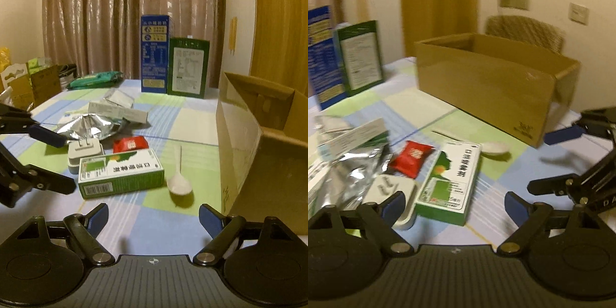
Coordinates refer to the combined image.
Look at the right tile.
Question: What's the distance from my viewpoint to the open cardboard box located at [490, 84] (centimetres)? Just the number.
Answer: 29.6

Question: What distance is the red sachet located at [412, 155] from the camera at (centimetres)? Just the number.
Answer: 26.4

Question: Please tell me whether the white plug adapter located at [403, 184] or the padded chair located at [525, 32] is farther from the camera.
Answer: padded chair

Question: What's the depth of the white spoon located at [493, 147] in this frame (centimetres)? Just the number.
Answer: 28.0

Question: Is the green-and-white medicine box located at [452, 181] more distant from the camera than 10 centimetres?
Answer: Yes

